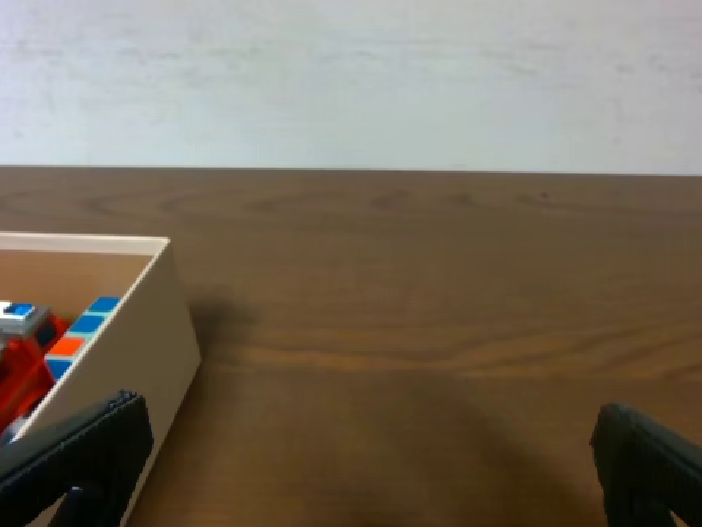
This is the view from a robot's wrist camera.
Question: Tell me: the box wall at (123, 344) or the spot at (151, 198), which is nearer the camera?
Answer: Going with the box wall at (123, 344).

Question: What depth would a depth sensor at the camera report for the spot at (394, 158)? Give it in cm. Round it.
Answer: 59 centimeters.

Question: The spot at (414, 299) and the spot at (666, 189): how much farther off is the second one? Give it in cm. Round it.
Answer: Something like 16 centimeters.

